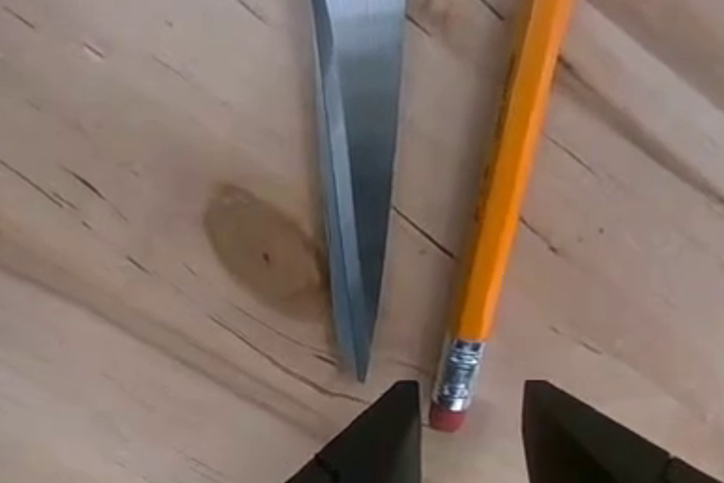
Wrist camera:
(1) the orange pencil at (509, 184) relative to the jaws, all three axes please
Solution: Right 0.4 centimeters / up 3.8 centimeters / forward 0.5 centimeters.
